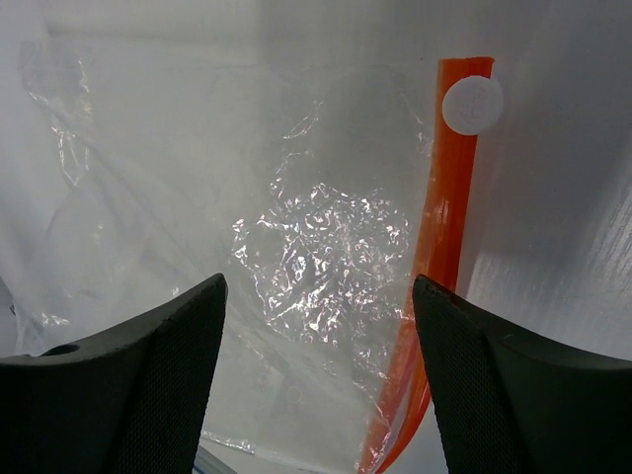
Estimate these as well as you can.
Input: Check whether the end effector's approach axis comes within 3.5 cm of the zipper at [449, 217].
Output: nope
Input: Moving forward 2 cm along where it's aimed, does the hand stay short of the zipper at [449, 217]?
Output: nope
